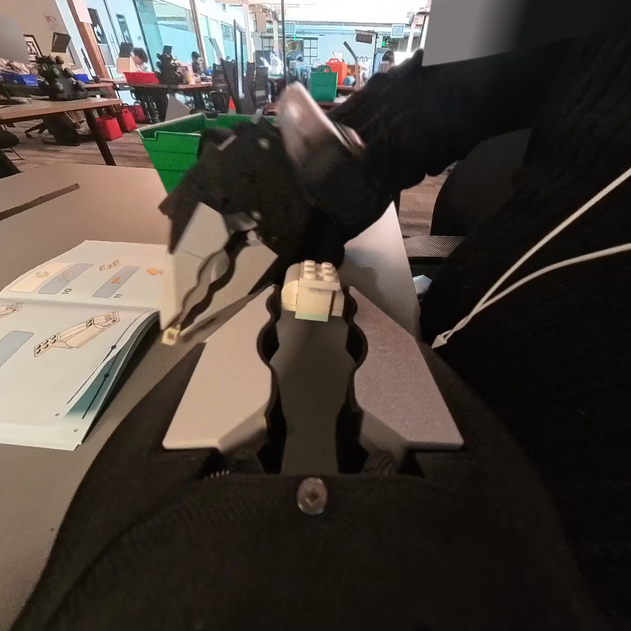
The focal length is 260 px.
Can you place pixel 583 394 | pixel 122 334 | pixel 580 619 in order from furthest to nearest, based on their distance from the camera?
1. pixel 122 334
2. pixel 583 394
3. pixel 580 619

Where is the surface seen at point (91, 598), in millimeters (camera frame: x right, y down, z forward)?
(-33, 41, 39)

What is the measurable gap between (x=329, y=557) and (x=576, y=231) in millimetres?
168

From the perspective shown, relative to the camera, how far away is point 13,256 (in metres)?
0.315

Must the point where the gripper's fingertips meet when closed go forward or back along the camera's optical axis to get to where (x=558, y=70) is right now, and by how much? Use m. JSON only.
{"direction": "forward", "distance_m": 0.033}

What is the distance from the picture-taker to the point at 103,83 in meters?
3.979

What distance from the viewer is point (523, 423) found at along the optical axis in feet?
0.387

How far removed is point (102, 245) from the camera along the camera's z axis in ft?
1.108

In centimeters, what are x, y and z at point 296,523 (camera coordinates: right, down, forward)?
(-0.3, 3.7, 4.7)

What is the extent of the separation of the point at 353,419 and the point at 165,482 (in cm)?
4.6

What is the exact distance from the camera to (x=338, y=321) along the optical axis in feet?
0.822

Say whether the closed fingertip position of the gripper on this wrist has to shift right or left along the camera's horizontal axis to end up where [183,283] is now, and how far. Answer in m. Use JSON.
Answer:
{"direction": "left", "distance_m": 0.094}

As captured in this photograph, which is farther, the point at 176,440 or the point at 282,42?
the point at 282,42

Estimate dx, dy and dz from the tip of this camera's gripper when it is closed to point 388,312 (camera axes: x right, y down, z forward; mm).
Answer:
(72, 12, 110)

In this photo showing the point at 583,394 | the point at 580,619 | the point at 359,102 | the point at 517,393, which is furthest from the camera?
the point at 359,102

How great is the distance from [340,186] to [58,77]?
370.3 centimetres

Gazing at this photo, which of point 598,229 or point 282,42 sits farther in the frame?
point 282,42

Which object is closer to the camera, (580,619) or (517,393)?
(580,619)

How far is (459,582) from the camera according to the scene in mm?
40

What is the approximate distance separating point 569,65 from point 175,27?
7.462 metres

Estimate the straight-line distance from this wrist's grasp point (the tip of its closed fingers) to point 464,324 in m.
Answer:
0.103

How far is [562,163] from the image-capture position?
14.7cm

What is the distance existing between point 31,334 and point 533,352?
0.318m

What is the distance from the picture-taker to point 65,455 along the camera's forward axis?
0.519 ft

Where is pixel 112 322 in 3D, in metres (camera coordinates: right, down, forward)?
(-0.159, 0.006, 0.208)

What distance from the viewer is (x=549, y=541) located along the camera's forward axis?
0.157 ft
